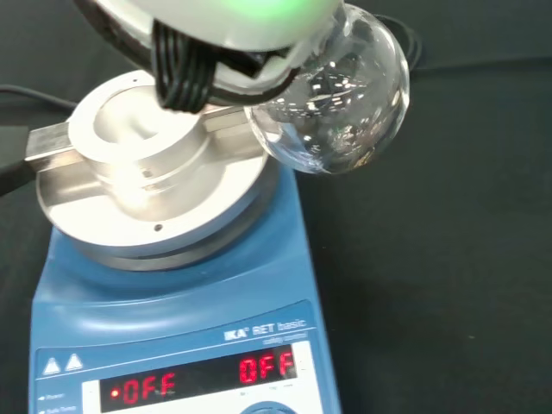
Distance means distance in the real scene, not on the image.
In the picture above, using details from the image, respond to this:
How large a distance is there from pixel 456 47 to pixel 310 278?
12.13 inches

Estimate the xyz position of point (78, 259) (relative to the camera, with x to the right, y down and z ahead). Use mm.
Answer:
(-119, 31, 316)

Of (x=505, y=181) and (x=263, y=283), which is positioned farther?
(x=505, y=181)

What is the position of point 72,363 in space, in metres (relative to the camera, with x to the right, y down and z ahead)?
(-0.106, 0.081, 0.274)

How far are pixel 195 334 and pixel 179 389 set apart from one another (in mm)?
28

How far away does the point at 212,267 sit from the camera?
29.5 cm

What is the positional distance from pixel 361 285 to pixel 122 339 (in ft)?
0.50

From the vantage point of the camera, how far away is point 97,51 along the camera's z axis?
55.5 centimetres

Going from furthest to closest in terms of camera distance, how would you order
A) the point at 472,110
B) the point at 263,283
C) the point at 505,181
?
the point at 472,110, the point at 505,181, the point at 263,283

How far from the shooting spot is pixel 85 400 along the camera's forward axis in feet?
0.86

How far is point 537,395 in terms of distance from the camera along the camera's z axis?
289 millimetres

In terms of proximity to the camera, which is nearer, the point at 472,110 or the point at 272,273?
the point at 272,273

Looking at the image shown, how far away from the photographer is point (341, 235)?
1.222 ft

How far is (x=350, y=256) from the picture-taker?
360 mm

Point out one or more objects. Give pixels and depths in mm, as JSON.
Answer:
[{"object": "heater plate", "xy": [139, 155], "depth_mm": 277}]

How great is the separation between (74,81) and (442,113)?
35.2 centimetres

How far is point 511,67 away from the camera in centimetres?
45.5

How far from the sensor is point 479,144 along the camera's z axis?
0.41 meters
